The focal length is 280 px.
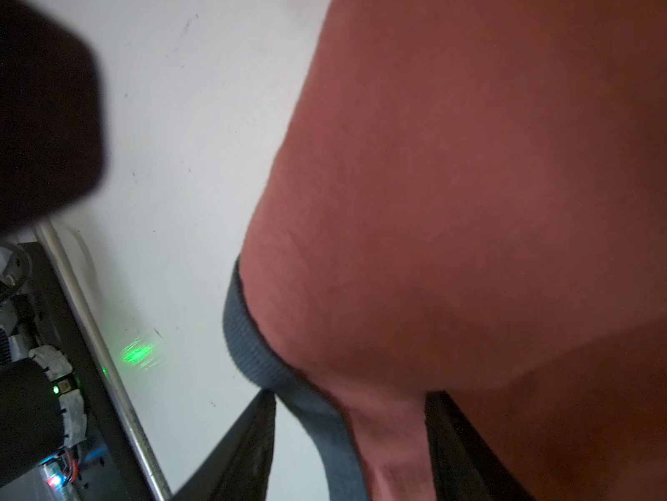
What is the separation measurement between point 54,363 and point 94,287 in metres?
0.059

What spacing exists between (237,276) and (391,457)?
0.076 m

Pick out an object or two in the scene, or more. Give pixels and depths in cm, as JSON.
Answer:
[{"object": "green glint", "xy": [139, 349], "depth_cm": 17.7}]

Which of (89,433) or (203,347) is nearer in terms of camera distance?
(203,347)

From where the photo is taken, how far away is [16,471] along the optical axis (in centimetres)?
18.6

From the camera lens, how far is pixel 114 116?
0.522 feet

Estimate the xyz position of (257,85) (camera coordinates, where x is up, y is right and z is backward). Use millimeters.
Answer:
(62, -30, -112)

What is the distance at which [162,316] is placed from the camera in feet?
0.533

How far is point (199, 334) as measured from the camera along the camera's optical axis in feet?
0.490

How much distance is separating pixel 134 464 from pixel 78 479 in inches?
2.19

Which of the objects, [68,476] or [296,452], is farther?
[68,476]

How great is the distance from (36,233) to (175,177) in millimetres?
148

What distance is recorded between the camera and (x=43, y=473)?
21.7 cm

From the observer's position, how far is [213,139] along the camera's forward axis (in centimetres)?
12.7

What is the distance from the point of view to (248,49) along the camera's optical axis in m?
0.112

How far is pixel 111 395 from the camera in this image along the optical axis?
0.193 meters

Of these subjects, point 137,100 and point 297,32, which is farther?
point 137,100

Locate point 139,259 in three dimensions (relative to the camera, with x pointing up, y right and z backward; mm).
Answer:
(-5, -110, -166)
